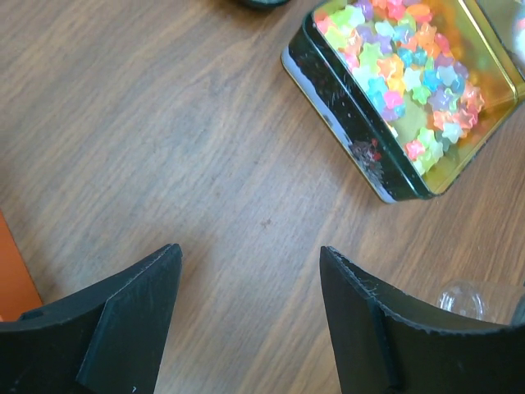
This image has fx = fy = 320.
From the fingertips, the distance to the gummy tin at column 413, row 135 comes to 228 mm.
